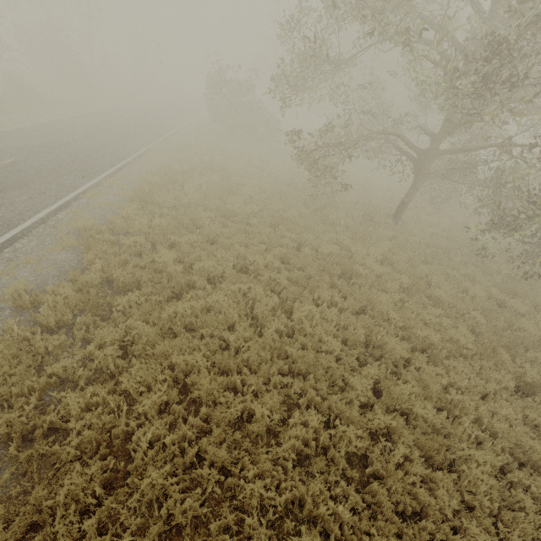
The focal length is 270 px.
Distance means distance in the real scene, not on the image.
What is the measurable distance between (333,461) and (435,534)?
168cm

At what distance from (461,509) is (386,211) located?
44.3ft

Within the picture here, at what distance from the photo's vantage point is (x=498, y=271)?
38.8ft

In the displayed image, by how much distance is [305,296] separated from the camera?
317 inches

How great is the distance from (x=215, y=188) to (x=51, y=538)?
12.2m

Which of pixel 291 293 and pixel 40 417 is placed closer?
pixel 40 417

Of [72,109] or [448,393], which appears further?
[72,109]

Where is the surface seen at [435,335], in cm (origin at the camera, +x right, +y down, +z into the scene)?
(431, 168, 705)

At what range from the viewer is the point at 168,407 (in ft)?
16.8

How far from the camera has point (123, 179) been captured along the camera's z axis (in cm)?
1302

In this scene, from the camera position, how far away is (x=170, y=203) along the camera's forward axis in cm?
1123

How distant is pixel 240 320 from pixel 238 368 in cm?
146

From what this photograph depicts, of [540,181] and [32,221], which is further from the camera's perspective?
[540,181]

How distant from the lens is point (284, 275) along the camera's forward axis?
8.98m

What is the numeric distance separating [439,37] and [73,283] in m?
12.4

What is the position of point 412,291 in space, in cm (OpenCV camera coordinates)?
(478, 70, 908)

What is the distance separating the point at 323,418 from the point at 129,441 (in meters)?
3.34

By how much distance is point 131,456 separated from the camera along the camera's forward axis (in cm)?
439

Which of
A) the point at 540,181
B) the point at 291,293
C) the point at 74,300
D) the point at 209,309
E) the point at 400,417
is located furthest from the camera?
the point at 540,181

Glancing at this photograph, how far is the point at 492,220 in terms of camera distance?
416 inches

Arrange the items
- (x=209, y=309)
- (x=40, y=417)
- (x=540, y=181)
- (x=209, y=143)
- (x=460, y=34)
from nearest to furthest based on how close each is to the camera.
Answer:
(x=40, y=417) → (x=209, y=309) → (x=540, y=181) → (x=209, y=143) → (x=460, y=34)

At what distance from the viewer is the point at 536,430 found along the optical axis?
5785 mm

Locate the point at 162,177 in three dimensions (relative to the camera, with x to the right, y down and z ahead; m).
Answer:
(-5.36, -4.60, 13.45)
